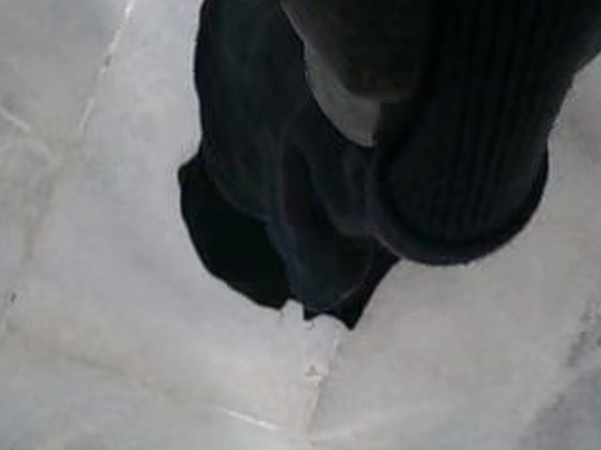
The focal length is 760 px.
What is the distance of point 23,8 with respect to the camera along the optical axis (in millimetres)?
622

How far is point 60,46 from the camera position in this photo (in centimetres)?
62.4

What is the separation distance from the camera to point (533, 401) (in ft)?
2.148

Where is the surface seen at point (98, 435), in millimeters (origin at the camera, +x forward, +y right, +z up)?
(672, -168, -177)

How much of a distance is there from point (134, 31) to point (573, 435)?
50.4cm

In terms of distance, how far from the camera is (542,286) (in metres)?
0.641

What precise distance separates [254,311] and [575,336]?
10.90 inches

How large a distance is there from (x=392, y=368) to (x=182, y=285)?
7.49 inches

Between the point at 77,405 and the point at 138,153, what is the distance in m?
0.218

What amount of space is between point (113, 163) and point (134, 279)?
0.317 ft

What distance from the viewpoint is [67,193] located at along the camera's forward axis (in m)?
0.642

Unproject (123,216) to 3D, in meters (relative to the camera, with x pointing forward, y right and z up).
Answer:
(0.643, -0.142, 0.007)

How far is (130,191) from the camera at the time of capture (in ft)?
2.099

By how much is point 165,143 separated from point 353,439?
0.296 metres

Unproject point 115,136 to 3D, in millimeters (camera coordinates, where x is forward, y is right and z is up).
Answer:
(633, -146, 71)

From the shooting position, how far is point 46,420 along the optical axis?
672 mm

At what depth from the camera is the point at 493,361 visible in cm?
65.2

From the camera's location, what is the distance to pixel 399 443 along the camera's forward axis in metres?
0.664
